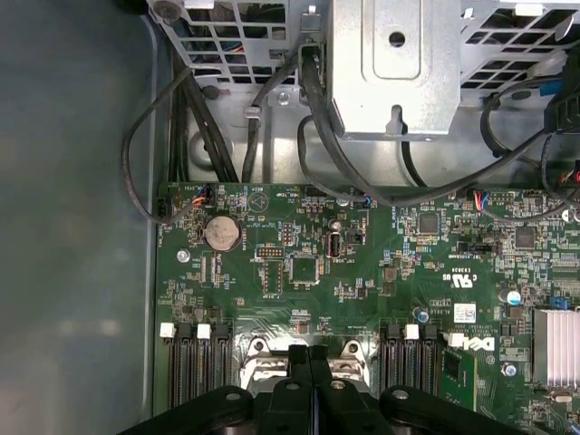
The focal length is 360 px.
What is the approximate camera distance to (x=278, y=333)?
21.3cm

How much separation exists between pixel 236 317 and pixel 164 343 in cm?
4.4

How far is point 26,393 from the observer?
0.376ft

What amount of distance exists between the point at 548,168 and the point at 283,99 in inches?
6.88

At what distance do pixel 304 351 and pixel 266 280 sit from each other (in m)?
0.07

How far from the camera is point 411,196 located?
205 mm

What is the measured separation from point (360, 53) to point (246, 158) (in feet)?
0.36

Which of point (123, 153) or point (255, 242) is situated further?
point (255, 242)

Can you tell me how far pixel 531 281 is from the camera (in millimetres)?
213

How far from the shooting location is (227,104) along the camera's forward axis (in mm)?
235

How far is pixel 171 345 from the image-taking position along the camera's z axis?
0.21 meters

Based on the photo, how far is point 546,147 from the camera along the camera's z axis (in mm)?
205

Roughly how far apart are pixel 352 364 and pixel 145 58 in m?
0.21

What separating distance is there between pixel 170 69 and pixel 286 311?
0.17 m

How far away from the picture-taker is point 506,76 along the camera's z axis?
202 millimetres

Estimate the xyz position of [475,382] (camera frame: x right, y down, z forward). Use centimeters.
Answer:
(9.4, 8.1, 17.9)

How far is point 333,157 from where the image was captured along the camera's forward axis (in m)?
0.16

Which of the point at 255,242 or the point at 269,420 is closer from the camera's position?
the point at 269,420

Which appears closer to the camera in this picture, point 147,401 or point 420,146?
point 147,401

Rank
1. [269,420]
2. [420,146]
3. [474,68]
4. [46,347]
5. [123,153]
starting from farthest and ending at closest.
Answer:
[420,146] > [474,68] > [123,153] > [46,347] > [269,420]

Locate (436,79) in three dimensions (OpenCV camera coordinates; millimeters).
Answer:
(56, -53, 134)

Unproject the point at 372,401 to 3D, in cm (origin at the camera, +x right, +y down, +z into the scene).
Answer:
(2.4, 5.2, 10.3)

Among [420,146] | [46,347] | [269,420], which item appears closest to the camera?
[269,420]
